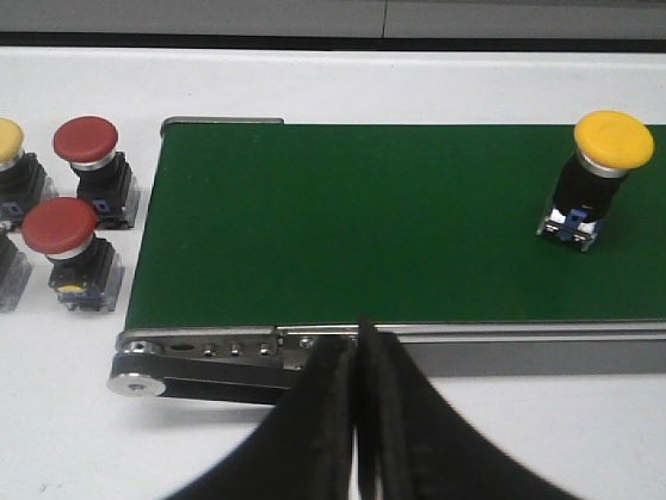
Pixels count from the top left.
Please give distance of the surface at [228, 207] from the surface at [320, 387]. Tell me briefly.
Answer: About 10.8 inches apart.
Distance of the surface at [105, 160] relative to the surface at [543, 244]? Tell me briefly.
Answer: Straight line: 10.8 inches.
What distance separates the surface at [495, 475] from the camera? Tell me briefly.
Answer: The camera is 2.5 inches from the surface at [495, 475].
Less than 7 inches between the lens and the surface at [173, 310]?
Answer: Nope
